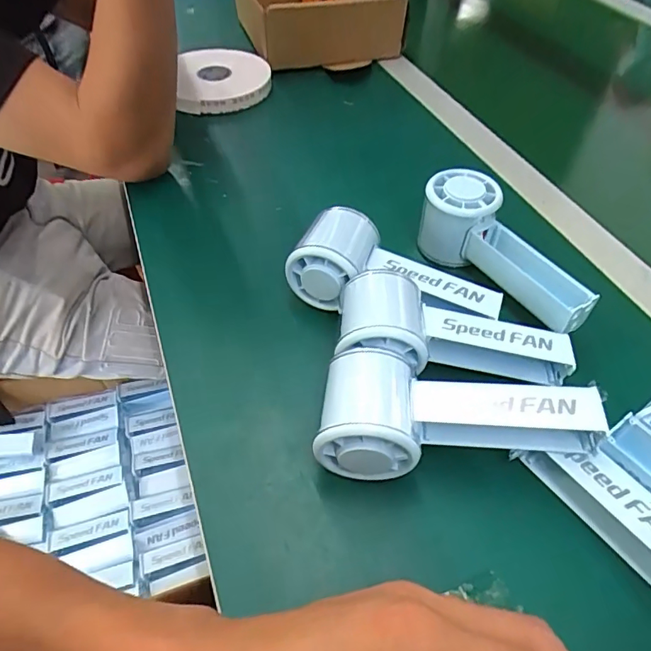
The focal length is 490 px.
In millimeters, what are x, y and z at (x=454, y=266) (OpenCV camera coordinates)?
(106, -49, 402)

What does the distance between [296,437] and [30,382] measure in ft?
1.921

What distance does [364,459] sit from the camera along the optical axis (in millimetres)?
266

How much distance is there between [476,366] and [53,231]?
61.4 cm

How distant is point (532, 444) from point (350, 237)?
18.3 cm

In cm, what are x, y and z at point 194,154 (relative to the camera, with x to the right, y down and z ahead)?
(-13.4, -17.5, 50.3)

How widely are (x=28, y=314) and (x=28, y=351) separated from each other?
0.181ft

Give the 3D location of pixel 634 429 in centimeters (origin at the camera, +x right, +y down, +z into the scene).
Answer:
(17.9, 6.0, 28.3)

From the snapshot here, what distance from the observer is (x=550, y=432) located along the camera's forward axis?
0.258 m

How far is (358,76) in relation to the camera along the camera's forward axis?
0.638 meters

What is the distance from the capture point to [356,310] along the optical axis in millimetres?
341

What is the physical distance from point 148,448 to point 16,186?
39.9cm

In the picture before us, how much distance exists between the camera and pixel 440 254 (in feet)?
1.318

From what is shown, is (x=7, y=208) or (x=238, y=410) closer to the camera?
(x=238, y=410)

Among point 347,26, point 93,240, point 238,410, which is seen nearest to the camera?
point 238,410

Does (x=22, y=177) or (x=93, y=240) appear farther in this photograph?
(x=93, y=240)

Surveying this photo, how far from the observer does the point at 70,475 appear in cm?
69.3

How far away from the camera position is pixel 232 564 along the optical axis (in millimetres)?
261

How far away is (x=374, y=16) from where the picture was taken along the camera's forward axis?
0.639 meters

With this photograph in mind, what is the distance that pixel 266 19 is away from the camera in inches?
22.75

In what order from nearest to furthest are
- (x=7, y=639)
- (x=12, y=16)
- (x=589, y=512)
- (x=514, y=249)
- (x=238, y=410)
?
(x=7, y=639) → (x=589, y=512) → (x=238, y=410) → (x=514, y=249) → (x=12, y=16)

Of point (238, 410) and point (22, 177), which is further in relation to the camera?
point (22, 177)

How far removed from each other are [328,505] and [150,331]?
0.443 metres
